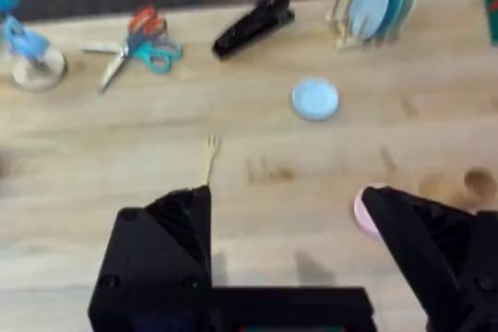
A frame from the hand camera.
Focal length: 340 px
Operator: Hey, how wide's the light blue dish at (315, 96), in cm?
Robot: Probably around 7.8 centimeters.
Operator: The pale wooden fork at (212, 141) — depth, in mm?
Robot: The depth is 577 millimeters.
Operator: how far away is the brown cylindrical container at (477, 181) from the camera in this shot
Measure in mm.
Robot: Its depth is about 493 millimeters.
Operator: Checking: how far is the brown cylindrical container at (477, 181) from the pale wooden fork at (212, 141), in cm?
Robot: I'd say 40.3 centimeters.
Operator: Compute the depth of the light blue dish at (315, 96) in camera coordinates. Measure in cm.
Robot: Looks like 60.0 centimeters.
